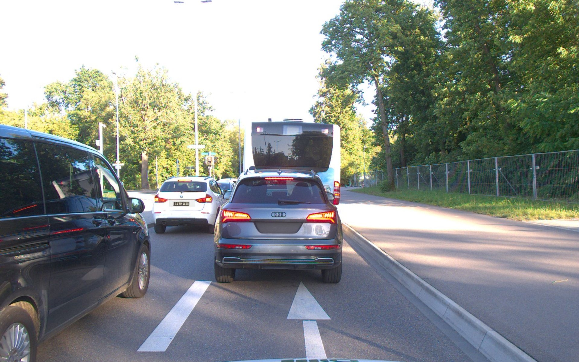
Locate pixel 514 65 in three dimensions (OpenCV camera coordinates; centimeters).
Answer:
(987, -482, 2181)

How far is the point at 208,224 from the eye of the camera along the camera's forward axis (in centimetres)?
1321

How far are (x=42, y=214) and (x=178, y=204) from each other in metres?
9.66

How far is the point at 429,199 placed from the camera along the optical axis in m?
24.3

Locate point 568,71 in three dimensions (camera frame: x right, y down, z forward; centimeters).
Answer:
(1191, -439, 2113)

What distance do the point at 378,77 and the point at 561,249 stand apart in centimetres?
3232

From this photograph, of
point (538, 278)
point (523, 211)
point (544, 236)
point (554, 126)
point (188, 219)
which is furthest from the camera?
point (554, 126)

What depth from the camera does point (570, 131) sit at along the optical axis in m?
19.2

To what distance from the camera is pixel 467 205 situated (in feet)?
62.9

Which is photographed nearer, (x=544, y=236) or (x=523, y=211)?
(x=544, y=236)

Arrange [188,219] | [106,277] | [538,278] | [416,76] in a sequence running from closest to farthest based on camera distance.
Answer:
1. [106,277]
2. [538,278]
3. [188,219]
4. [416,76]

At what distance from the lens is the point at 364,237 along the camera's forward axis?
11.4 metres

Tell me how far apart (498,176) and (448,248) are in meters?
15.8

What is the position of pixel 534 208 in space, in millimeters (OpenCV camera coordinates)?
(7785, 937, 15748)

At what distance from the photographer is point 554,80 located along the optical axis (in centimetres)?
2341

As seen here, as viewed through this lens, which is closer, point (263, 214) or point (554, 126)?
point (263, 214)

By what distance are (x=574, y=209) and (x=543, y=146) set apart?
15.4 feet

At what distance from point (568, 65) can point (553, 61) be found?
75cm

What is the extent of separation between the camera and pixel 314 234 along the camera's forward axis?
259 inches

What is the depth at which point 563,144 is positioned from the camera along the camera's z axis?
19.3m

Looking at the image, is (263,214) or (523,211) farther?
(523,211)

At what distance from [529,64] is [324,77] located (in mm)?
22777

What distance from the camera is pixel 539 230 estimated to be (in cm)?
1153
